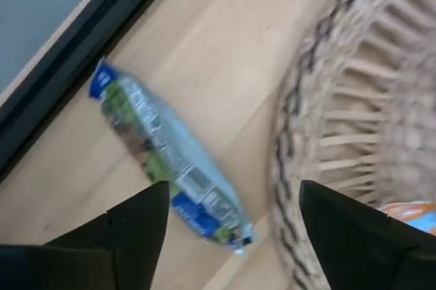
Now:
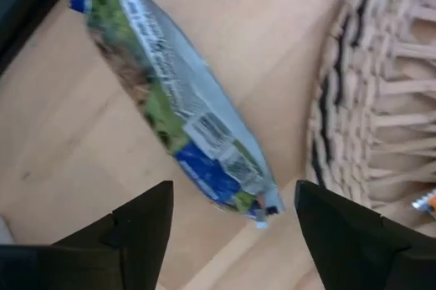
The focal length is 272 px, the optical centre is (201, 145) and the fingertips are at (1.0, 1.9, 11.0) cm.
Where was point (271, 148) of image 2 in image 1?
[243, 193]
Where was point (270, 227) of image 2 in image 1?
[249, 255]
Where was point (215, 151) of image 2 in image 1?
[201, 197]
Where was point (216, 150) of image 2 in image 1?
[201, 196]
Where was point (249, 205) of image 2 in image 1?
[228, 237]
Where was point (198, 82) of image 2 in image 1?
[186, 145]
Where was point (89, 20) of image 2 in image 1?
[105, 108]
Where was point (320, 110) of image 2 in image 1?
[278, 161]
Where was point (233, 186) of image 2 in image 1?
[216, 223]
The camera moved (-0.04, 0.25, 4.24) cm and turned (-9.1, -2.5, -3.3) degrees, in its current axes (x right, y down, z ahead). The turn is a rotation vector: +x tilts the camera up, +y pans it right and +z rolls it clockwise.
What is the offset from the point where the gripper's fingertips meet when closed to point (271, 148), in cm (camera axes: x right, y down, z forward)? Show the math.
Same point in image 1: (243, 193)
Lens distortion: small
Corrected for the turn = (243, 193) rotated by (9.1, 2.5, 3.3) degrees = (253, 152)
Disparity in x = 253 - 271 = -18 px
Pixels from centre = 253 - 201 = 52 px
Depth = (focal length * move right - pixels from centre * move ahead) / disparity = (272 * (-0.04) - 52 * 4.24) / (-18) = (-10.88 - 220.48) / (-18) = -231.36 / (-18) = 12.9 cm
Right of the camera = (x - centre x) * depth / focal length = (271 - 201) * 12.9 / 272 = 3.3 cm
Down from the camera = (y - centre y) * depth / focal length = (148 - 145) * 12.9 / 272 = 0.1 cm
Offset = (right, down, depth) - fingertips = (3.3, 0.1, 12.9) - (1.0, 1.9, 11.0) = (2.3, -1.8, 1.9) cm
Between the fingers? no
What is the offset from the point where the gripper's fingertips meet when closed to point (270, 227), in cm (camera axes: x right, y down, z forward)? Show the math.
Same point in image 1: (249, 255)
Lens distortion: small
Corrected for the turn = (249, 255) rotated by (9.1, 2.5, 3.3) degrees = (254, 211)
Disparity in x = 254 - 270 = -16 px
Pixels from centre = 254 - 201 = 53 px
Depth = (focal length * move right - pixels from centre * move ahead) / disparity = (272 * (-0.04) - 53 * 4.24) / (-16) = (-10.88 - 224.72) / (-16) = -235.6 / (-16) = 14.7 cm
Right of the camera = (x - centre x) * depth / focal length = (270 - 201) * 14.7 / 272 = 3.7 cm
Down from the camera = (y - centre y) * depth / focal length = (227 - 145) * 14.7 / 272 = 4.4 cm
Offset = (right, down, depth) - fingertips = (3.7, 4.4, 14.7) - (1.0, 1.9, 11.0) = (2.7, 2.5, 3.7) cm
Between the fingers? no
